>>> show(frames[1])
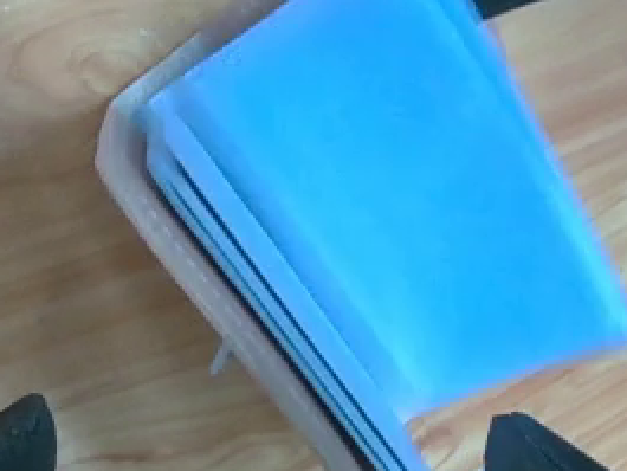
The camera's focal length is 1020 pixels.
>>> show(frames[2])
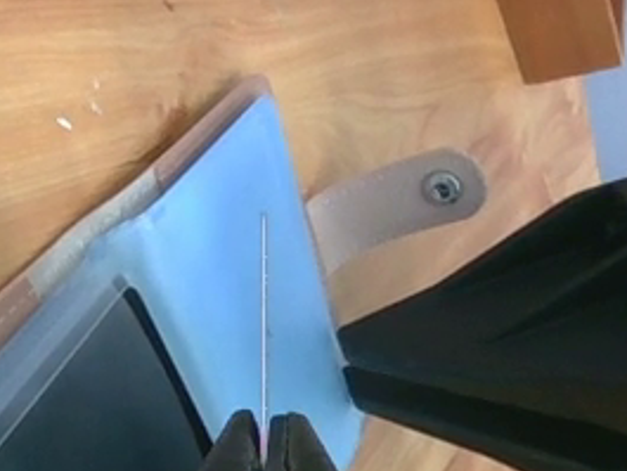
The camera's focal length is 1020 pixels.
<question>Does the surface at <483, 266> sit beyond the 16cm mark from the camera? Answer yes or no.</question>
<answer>yes</answer>
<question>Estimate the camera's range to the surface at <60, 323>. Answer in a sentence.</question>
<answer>In camera coordinates, the surface at <60, 323> has a depth of 16.5cm.</answer>
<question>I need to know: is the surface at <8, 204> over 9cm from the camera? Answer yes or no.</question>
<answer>yes</answer>
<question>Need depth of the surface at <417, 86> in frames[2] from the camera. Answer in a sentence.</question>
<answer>Seen from the camera, the surface at <417, 86> in frames[2] lies at a depth of 37.9cm.</answer>
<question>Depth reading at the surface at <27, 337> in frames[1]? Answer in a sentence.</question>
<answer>The distance from the camera to the surface at <27, 337> in frames[1] is 20.3cm.</answer>
